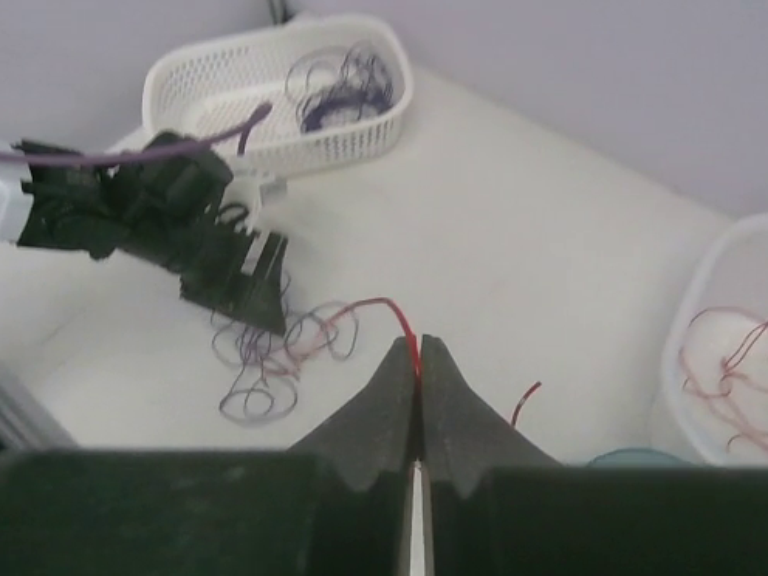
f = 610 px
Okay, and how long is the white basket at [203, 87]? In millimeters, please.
356 millimeters.

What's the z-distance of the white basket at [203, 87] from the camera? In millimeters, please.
901 millimeters.

